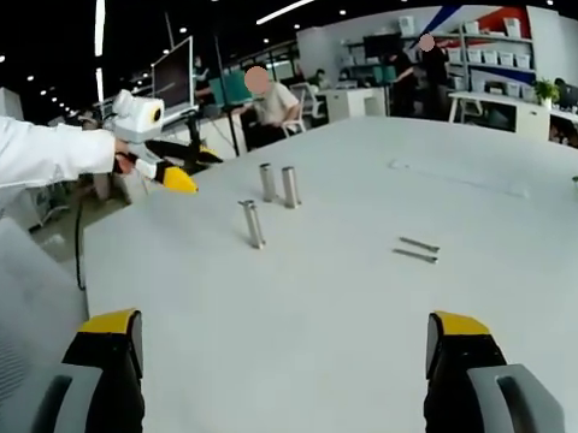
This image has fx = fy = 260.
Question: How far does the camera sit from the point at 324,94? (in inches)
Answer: Approximately 135.2 in.

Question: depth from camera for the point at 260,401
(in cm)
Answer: Approximately 14.9 cm.

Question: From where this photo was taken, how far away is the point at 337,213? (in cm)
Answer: Approximately 36.8 cm.

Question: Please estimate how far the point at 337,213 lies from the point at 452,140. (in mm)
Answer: Approximately 526 mm.

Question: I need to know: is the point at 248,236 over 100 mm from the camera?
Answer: Yes.

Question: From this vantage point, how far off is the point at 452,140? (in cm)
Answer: Approximately 61.8 cm.

